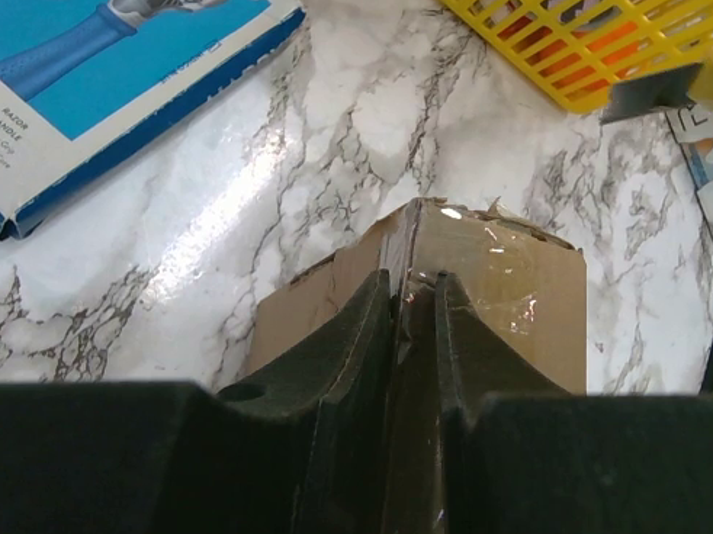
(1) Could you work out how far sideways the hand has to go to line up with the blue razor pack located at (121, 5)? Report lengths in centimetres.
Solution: Left by 15.2 cm
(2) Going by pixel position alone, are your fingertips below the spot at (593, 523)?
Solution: No
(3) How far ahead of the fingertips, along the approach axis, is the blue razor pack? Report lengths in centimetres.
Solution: 18.0 cm
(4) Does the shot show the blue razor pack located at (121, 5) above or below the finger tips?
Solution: Above
